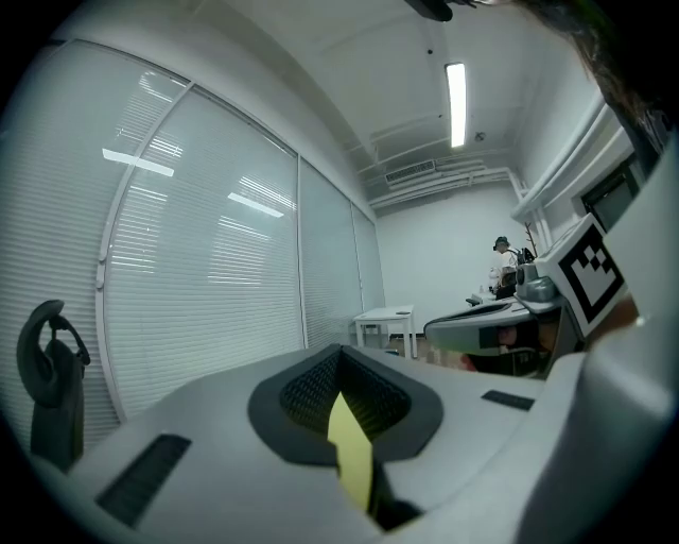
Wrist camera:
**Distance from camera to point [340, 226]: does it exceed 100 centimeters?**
yes

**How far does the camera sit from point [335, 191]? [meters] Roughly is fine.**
around 1.84 meters

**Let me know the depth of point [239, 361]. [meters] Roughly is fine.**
around 0.66 meters

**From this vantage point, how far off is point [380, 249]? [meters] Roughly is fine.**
around 3.07 meters

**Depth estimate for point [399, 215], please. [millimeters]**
around 2991 millimeters

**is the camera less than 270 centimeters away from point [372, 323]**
yes

